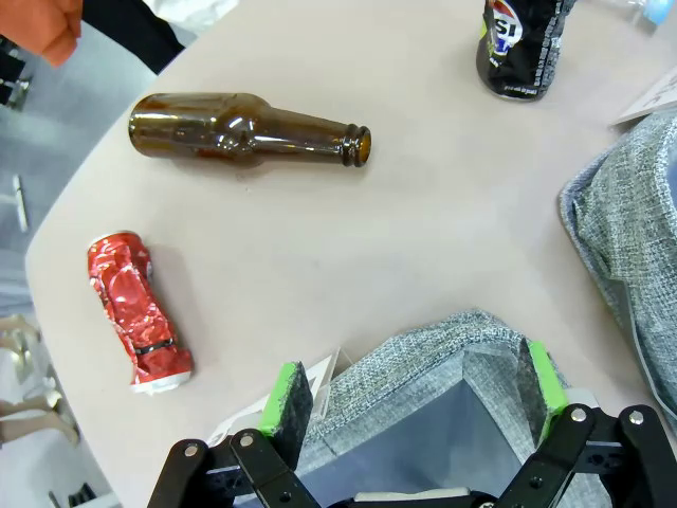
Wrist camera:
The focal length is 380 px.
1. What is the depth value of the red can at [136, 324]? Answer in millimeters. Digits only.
254
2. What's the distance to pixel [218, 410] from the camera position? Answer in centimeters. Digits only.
27.1
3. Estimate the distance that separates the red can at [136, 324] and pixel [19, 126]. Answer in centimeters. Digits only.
269.5
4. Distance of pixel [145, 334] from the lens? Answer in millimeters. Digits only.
254
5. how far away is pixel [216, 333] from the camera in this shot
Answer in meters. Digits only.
0.276
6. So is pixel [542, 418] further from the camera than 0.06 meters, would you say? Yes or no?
yes
